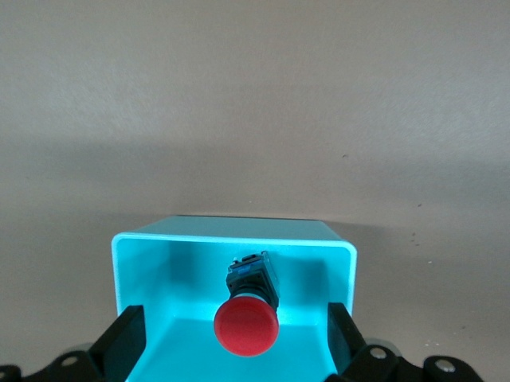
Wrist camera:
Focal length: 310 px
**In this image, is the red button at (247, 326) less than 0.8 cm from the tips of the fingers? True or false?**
false

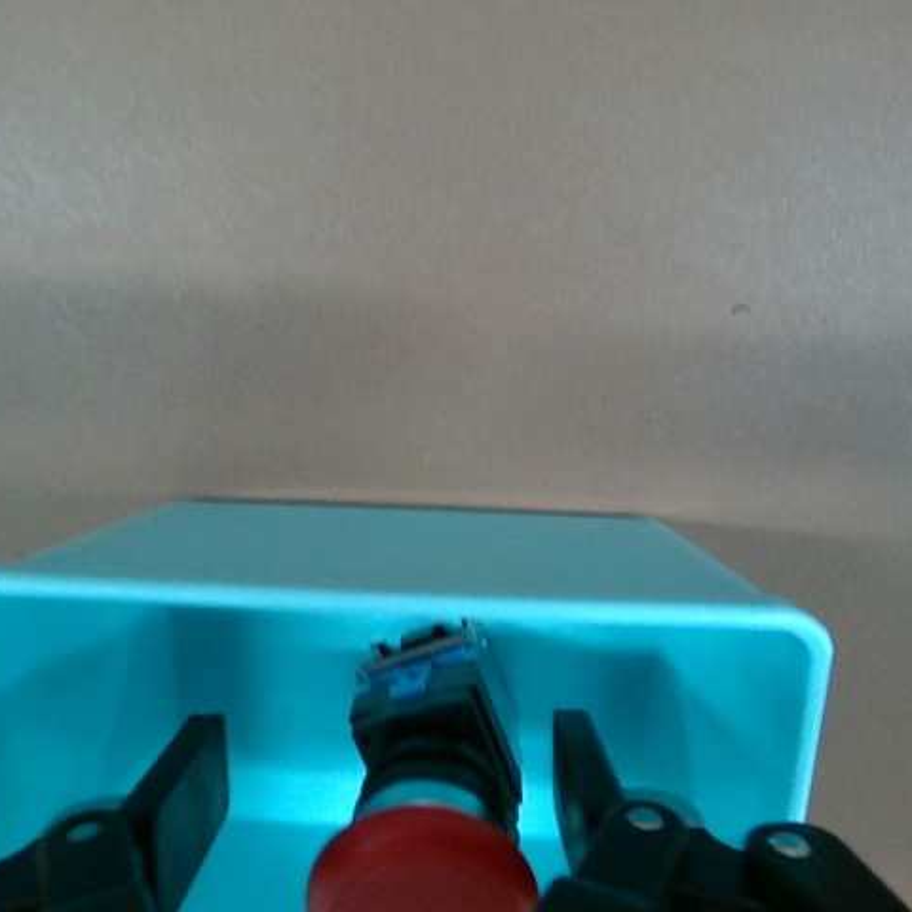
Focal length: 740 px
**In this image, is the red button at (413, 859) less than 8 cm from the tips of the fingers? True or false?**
true

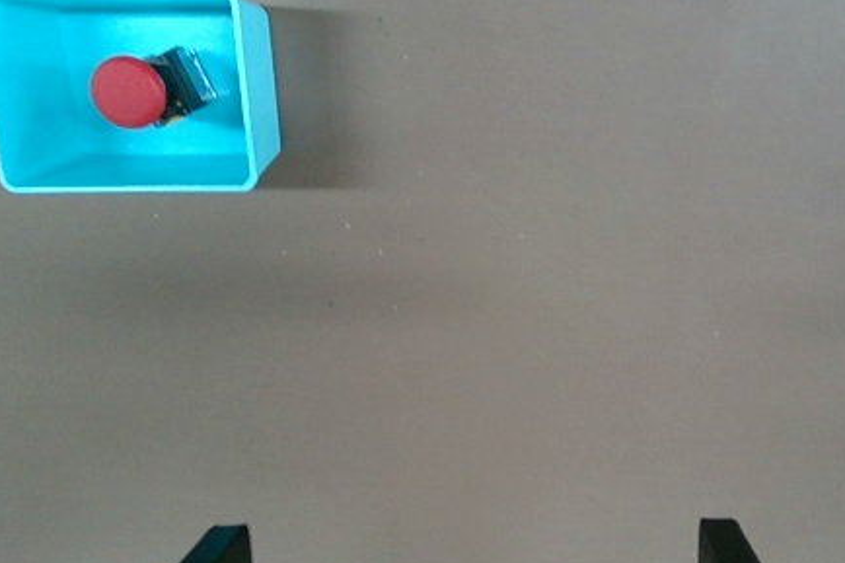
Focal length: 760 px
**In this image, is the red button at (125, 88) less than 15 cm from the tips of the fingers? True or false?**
false

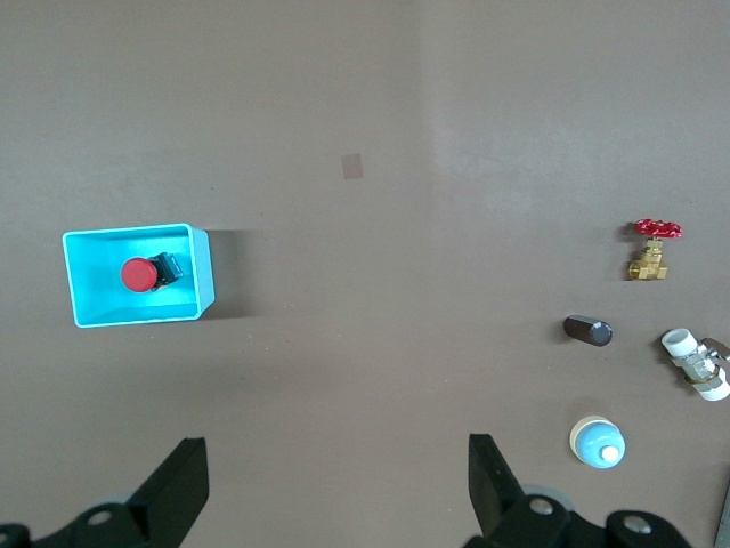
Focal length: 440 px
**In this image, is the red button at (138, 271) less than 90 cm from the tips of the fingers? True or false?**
true

